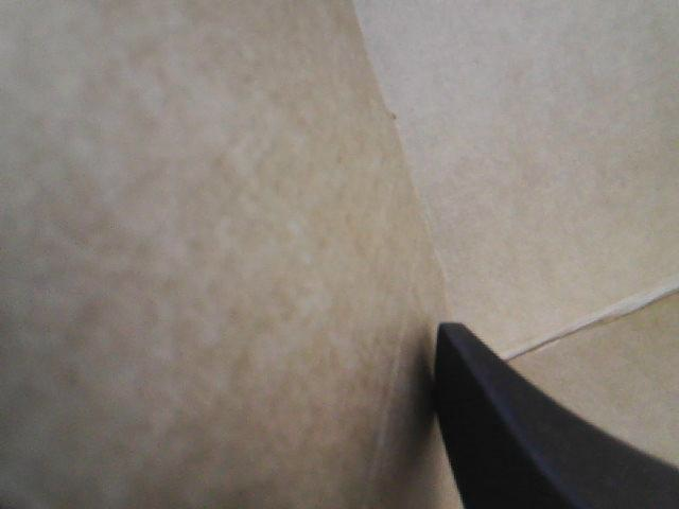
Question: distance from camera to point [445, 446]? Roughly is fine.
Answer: 11 centimeters

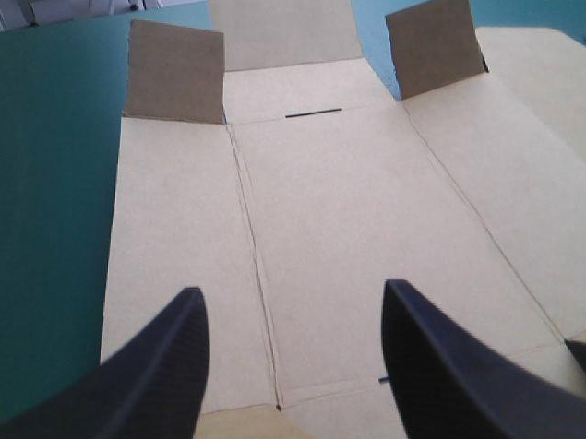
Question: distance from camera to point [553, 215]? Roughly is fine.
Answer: 37 centimeters

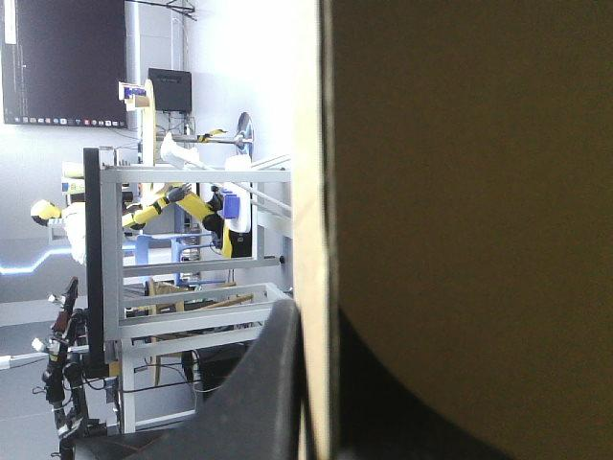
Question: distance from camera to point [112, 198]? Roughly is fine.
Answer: 174 centimeters

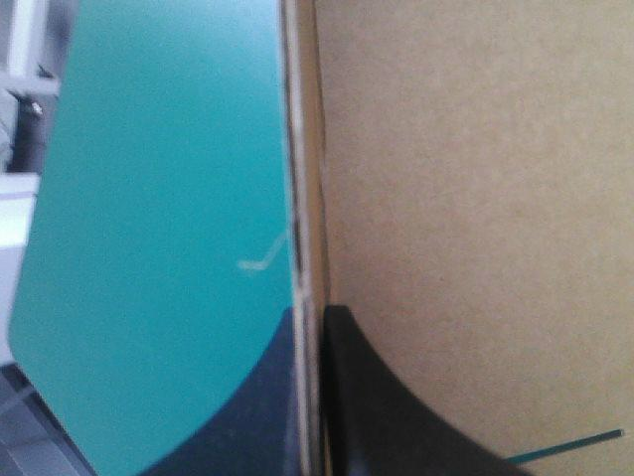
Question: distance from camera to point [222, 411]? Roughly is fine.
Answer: 8 centimeters

